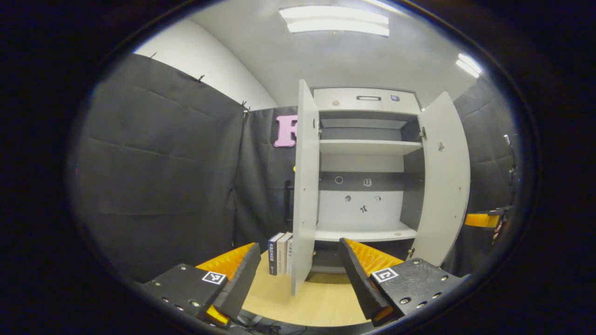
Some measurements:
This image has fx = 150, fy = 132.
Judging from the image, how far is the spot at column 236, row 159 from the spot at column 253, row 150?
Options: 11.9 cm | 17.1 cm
17.1 cm

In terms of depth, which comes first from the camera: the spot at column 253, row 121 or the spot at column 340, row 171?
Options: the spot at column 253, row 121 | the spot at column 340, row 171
the spot at column 340, row 171

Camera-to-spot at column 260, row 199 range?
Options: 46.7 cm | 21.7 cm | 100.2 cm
100.2 cm

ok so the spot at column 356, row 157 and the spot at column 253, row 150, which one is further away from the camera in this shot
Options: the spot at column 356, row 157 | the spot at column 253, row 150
the spot at column 253, row 150

